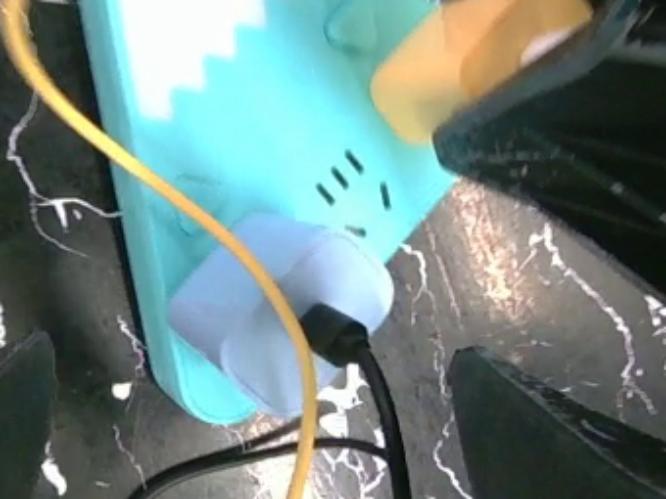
What is the Euclidean distance between the point at (486,333) and the point at (96,36)?
1) 97 millimeters 2) 269 millimeters 3) 58 millimeters 4) 161 millimeters
Answer: 4
Say the depth of the point at (279,83).
1) 589 millimeters 2) 362 millimeters 3) 222 millimeters
Answer: 3
Tell me the distance from the camera to the point at (486,333).
1) 420 millimeters 2) 271 millimeters 3) 175 millimeters 4) 113 millimeters
Answer: 2
camera to the point at (96,36) distance pls
1) 121 millimeters 2) 40 millimeters 3) 70 millimeters 4) 210 millimeters
Answer: 4
At what distance from the camera does the point at (506,431) appear?
1) 61 millimeters 2) 124 millimeters 3) 30 millimeters 4) 15 millimeters
Answer: 2
